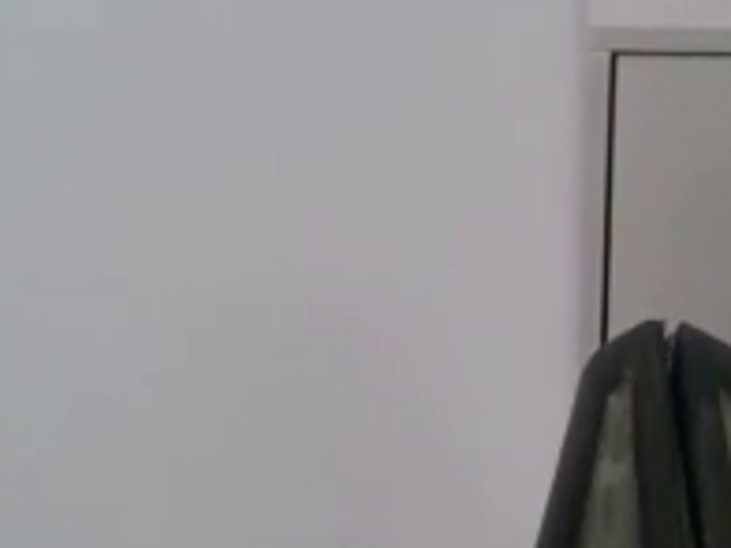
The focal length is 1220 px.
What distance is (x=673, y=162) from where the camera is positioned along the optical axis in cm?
45.1

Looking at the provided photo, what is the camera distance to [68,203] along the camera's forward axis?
84.1 centimetres

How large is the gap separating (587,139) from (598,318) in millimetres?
81

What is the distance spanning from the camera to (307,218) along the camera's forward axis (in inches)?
32.31

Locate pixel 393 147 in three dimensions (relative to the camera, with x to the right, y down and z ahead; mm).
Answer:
(20, -77, 781)

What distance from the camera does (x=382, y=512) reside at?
3.150 feet

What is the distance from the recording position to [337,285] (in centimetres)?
84.5

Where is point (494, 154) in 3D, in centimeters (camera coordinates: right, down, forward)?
(8.1, -7.3, 77.3)

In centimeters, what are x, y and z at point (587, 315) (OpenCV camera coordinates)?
(8.9, 1.6, 49.1)

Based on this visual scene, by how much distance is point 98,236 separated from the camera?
2.799ft

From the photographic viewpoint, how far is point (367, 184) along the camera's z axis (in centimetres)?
79.9

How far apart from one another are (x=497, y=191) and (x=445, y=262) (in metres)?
0.064

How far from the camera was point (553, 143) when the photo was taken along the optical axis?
2.470ft

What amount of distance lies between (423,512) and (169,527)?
0.205 meters

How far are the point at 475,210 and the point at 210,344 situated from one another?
0.220 metres

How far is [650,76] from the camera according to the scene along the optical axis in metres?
0.434
